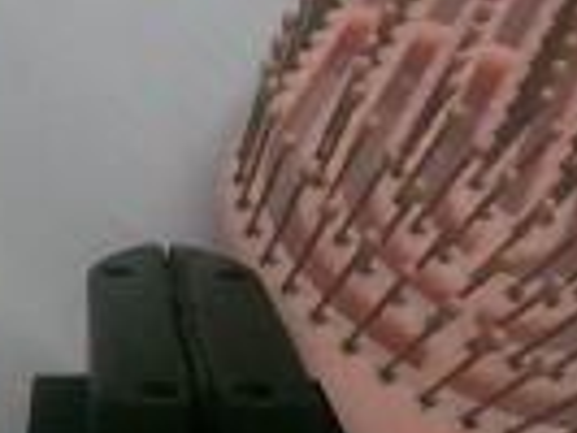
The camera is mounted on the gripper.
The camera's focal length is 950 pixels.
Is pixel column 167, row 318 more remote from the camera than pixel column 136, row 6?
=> No
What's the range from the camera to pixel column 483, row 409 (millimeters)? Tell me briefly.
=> Close to 105 mm.
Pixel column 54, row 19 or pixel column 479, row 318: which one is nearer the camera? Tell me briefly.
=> Pixel column 479, row 318 is closest.
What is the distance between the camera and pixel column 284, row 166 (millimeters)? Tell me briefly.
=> 122 mm.
